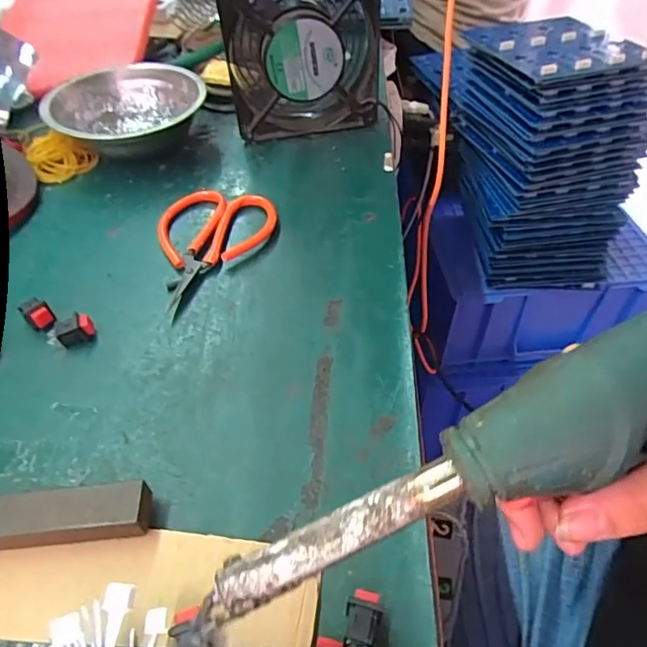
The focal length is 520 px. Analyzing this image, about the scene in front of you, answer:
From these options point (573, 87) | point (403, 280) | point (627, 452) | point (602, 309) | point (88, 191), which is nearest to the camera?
point (627, 452)

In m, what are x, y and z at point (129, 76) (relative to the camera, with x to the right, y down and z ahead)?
(-0.174, -0.220, 0.465)

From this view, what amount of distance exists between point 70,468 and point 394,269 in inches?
8.44

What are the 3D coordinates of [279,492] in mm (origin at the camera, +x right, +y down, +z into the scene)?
(-20, 77, 237)

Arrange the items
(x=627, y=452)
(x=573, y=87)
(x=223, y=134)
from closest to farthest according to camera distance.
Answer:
(x=627, y=452), (x=223, y=134), (x=573, y=87)

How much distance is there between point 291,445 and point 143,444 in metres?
0.073

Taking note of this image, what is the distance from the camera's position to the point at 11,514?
0.214m

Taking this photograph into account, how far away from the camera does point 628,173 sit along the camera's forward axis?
0.656m

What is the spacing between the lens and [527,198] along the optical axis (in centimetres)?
65.0

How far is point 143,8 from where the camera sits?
0.508 m

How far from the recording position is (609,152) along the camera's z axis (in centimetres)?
63.2

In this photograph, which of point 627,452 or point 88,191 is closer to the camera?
point 627,452

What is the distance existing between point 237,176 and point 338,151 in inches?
3.44

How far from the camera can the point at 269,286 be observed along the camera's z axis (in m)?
0.329

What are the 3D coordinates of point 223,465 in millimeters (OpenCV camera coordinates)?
(-48, 67, 246)

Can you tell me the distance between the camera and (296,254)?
351mm

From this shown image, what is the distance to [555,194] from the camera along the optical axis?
2.139 ft

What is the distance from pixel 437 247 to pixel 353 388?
54.3 centimetres

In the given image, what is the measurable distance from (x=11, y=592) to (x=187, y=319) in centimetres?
15.6

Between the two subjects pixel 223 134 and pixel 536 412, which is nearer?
pixel 536 412

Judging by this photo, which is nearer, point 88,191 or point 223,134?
point 88,191

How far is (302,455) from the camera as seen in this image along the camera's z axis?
0.250m

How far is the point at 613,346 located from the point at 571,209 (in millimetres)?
585
